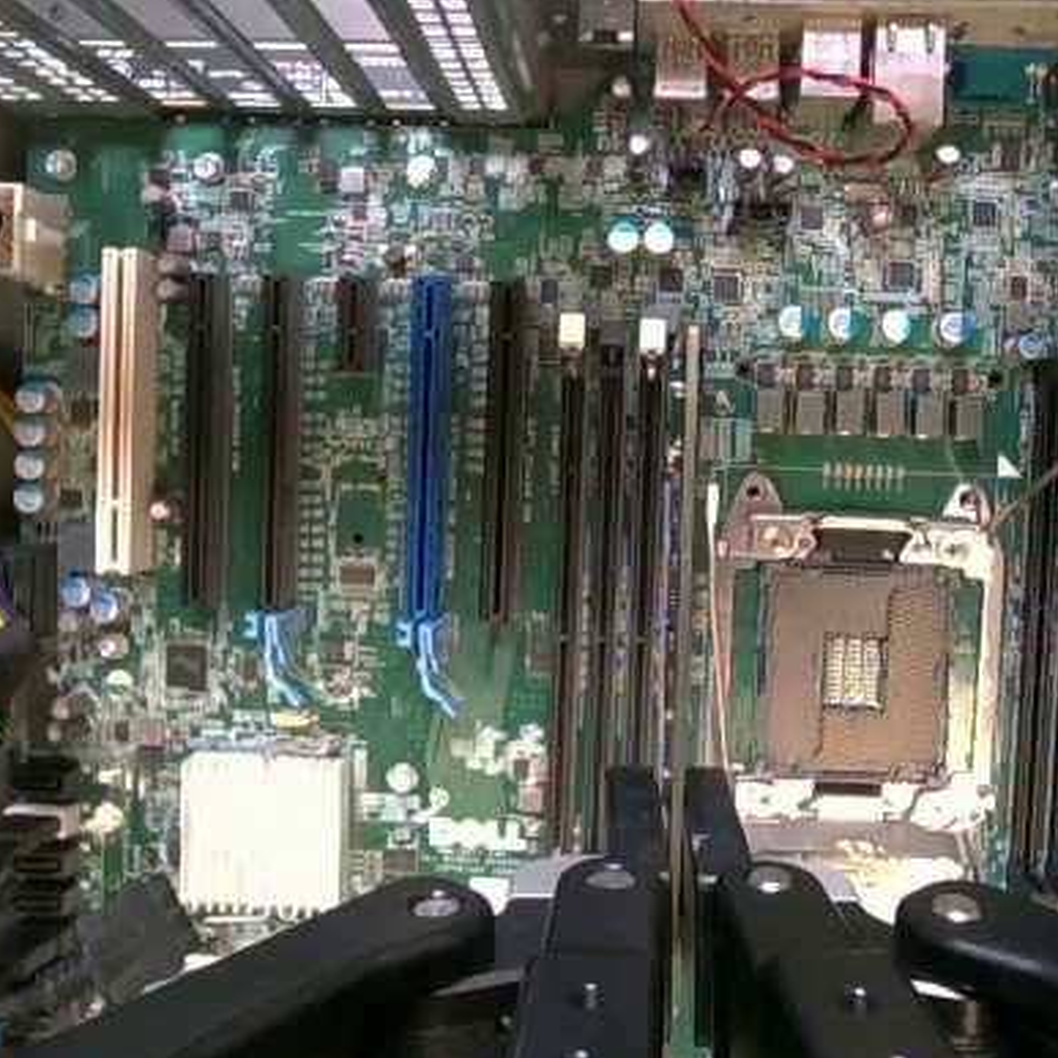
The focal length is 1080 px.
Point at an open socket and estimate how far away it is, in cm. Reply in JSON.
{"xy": [857, 643], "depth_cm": 28.7}
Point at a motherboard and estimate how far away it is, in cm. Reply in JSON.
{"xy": [364, 507], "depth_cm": 29.4}
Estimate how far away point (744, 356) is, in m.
0.288
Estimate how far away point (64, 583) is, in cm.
29.1
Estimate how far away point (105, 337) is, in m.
0.280
